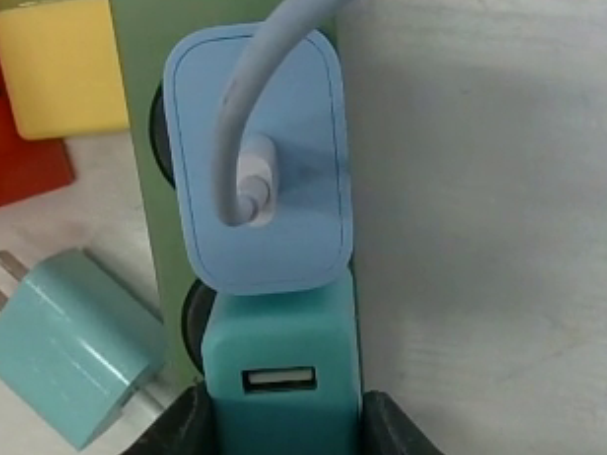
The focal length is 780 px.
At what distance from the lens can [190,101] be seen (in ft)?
0.405

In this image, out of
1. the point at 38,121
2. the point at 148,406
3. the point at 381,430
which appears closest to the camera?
the point at 381,430

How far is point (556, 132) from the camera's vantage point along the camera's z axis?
0.628ft

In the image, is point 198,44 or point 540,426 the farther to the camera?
point 540,426

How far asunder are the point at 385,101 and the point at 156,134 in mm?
63

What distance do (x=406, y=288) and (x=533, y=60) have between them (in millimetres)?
65

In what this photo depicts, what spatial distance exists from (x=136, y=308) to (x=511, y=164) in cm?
11.1

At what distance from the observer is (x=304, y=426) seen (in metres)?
0.131

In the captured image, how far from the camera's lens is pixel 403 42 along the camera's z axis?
197 mm

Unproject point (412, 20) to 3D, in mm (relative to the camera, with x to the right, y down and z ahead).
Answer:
(27, -50, 195)

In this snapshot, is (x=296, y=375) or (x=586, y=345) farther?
(x=586, y=345)

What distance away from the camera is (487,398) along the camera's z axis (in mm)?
210

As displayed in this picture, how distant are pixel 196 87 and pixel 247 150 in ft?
0.043

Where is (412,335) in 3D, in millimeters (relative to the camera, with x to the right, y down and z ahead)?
(30, 30, 212)

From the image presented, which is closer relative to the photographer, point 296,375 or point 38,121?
point 296,375

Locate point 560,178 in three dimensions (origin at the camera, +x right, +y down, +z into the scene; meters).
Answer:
(0.063, -0.012, 0.193)

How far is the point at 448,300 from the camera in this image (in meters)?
0.207

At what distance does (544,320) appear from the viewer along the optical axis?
0.202 metres

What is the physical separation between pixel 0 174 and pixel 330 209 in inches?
4.23

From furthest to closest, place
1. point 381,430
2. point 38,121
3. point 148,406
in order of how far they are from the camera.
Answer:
1. point 148,406
2. point 38,121
3. point 381,430

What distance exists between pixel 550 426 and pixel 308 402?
10.5 cm

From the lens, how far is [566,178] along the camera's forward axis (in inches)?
7.59

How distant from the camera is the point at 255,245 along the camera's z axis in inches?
4.98
